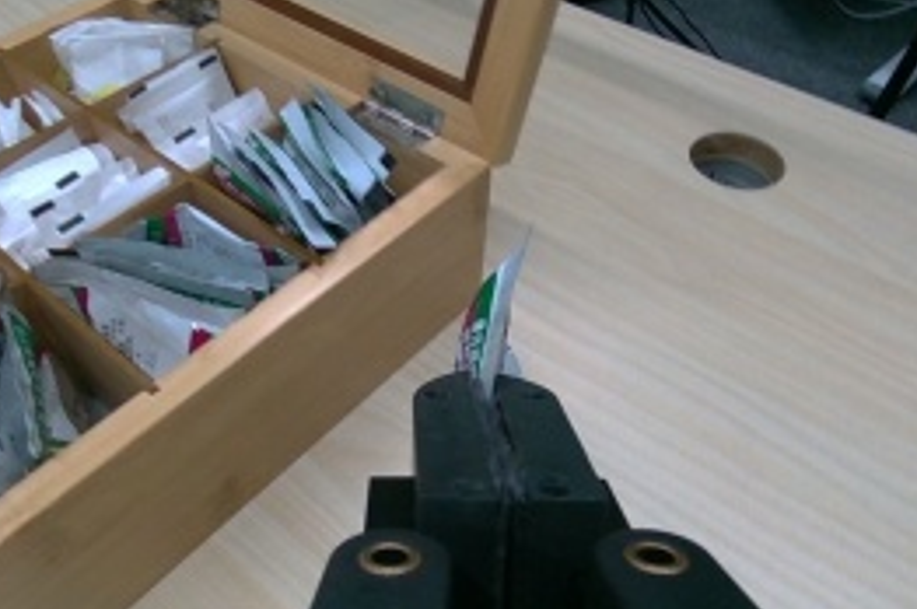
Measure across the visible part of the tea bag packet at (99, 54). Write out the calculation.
Physical size ≈ 5.0 cm
Edge pixels: (63, 71), (165, 24)
Apparent size = sqrt((165 - 63)^2 + (71 - 24)^2) = 112 px
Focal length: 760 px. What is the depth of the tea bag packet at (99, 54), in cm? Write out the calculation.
Depth = focal length * physical size / apparent size = 760 * 5.0 / 112 = 33.9 cm
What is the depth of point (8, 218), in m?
0.29
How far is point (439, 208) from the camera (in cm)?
27.5
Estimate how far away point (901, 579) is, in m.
0.26
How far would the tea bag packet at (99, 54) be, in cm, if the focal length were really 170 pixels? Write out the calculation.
Depth = focal length * physical size / apparent size = 170 * 5.0 / 112 = 7.6 cm
